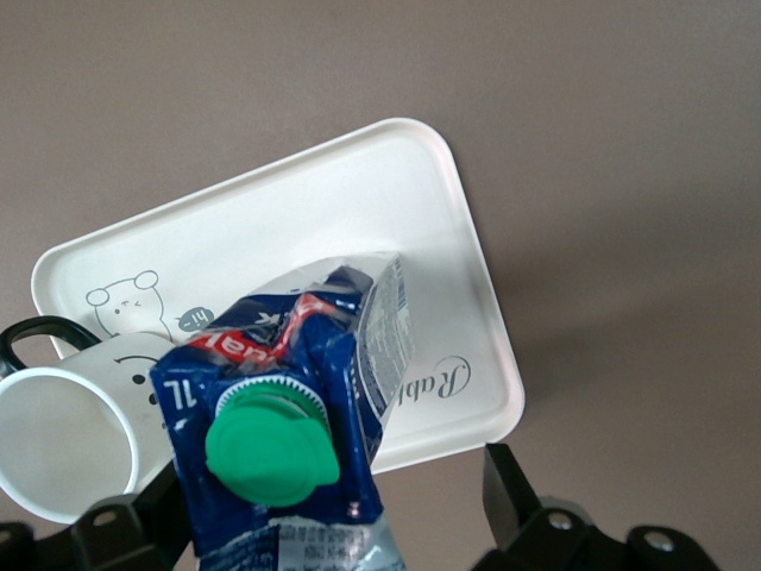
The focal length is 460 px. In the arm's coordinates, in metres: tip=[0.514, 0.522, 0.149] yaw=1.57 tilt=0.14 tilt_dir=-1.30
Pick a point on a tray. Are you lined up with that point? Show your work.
Tray: at (378, 187)
Spot straight below the gripper: (353, 454)
Offset right in the image: about -0.008 m, ignoring height (the point only appears right of the landing spot because of the viewpoint)
Offset up in the image: about 0.102 m
Image right, in the arm's axes = (cos(yaw), sin(yaw)) = (cos(1.57), sin(1.57)) = (0.001, 1.000)
Image up, in the arm's axes = (-sin(yaw), cos(yaw)) = (-1.000, 0.001)
Move = offset right * image right + offset up * image up = -0.008 * (0.001, 1.000) + 0.102 * (-1.000, 0.001) = (-0.102, -0.008) m
Target = tip + move = (0.514, 0.522) + (-0.102, -0.008) = (0.412, 0.514) m
Distance to move = sqrt((-0.102)^2 + (-0.008)^2) = 0.102 m
Lined up (within 0.02 m)? 0.102 >= 0.02, so no
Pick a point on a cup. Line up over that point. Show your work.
Cup: at (83, 440)
Spot straight below the gripper: (353, 454)
Offset right in the image: about -0.198 m
Offset up in the image: about -0.058 m, ignoring height (the point only appears above the landing spot because of the viewpoint)
Image right, in the arm's axes = (cos(yaw), sin(yaw)) = (cos(1.57), sin(1.57)) = (0.001, 1.000)
Image up, in the arm's axes = (-sin(yaw), cos(yaw)) = (-1.000, 0.001)
Move = offset right * image right + offset up * image up = -0.198 * (0.001, 1.000) + (-0.058) * (-1.000, 0.001) = (0.058, -0.198) m
Target = tip + move = (0.514, 0.522) + (0.058, -0.198) = (0.572, 0.324) m
Distance to move = sqrt(0.058^2 + (-0.198)^2) = 0.206 m
Already lined up (within 0.02 m)? 0.206 >= 0.02, so no
